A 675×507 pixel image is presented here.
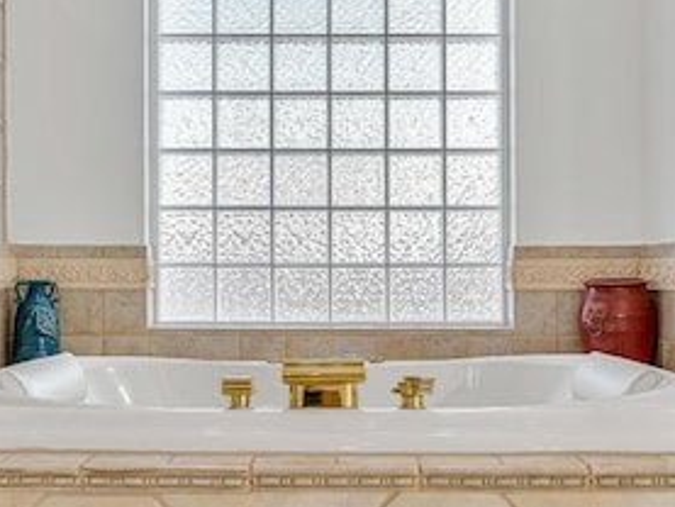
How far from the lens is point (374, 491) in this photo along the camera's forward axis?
60.7 inches

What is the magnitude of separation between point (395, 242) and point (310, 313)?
0.32 metres

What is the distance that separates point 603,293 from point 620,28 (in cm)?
75

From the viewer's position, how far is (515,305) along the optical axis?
2.83 metres

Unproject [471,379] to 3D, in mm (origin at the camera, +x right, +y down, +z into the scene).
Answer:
(352, 331, 2632)

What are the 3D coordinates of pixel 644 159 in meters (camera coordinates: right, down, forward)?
(0.85, -0.26, 2.81)

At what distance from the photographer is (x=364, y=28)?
2.93 m

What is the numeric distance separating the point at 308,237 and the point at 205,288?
33 cm

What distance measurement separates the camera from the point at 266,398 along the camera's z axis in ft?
8.57

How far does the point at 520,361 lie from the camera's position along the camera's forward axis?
2.63m

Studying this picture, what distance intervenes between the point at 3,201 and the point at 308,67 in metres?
0.94

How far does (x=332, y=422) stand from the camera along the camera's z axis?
64.7 inches

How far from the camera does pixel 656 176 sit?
2709mm

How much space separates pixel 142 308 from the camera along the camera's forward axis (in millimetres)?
2821

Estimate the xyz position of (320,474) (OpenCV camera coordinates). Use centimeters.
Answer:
(-3, 34, 154)

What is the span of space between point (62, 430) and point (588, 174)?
173 centimetres

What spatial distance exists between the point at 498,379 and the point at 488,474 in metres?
1.10

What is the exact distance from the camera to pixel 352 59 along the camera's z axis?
9.62 feet
